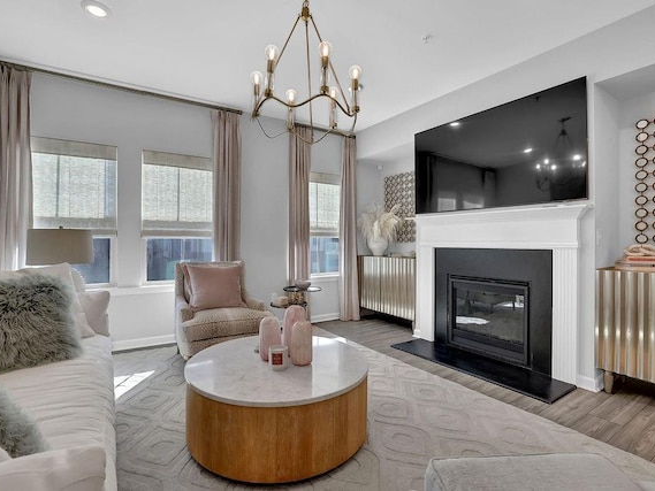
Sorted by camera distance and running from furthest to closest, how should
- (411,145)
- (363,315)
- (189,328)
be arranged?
(363,315), (411,145), (189,328)

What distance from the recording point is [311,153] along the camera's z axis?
4.75m

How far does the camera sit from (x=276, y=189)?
4.50 metres

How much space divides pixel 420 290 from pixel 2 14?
14.4 feet

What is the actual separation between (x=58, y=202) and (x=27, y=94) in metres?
0.99

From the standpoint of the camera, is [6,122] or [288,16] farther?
[6,122]

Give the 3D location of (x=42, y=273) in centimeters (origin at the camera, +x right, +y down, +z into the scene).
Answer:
(-177, 17, 209)

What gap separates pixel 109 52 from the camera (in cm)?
291

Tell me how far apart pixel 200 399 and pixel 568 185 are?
3.02 meters

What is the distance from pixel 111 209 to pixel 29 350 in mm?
2249

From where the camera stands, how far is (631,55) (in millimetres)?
2493

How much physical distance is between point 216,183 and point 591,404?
3.95 metres

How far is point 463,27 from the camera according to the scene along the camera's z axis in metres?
2.61

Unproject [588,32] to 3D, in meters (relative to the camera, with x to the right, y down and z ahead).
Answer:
(2.00, -1.64, 2.69)

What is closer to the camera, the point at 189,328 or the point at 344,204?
the point at 189,328

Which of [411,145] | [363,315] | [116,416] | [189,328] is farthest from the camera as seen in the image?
[363,315]

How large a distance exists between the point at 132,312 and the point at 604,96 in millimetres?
4752

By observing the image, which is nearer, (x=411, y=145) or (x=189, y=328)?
(x=189, y=328)

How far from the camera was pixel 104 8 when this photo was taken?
92.1 inches

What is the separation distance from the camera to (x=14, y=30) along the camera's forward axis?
259 centimetres

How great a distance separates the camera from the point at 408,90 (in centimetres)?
368

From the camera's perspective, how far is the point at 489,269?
336 centimetres

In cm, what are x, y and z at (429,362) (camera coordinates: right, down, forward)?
(96, 111, 327)
